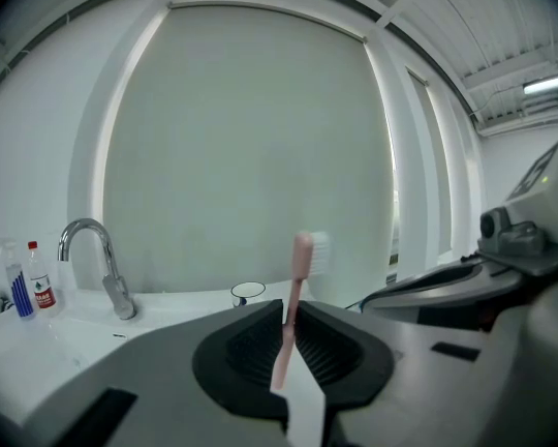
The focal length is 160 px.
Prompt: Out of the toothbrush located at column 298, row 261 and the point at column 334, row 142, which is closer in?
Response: toothbrush located at column 298, row 261

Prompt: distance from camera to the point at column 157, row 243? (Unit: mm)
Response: 503

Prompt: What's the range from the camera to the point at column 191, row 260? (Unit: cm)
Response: 54.3

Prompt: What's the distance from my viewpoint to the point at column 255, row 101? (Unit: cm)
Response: 58.4

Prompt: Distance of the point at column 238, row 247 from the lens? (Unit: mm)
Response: 597

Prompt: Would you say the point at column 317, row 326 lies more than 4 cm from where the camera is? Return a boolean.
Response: True

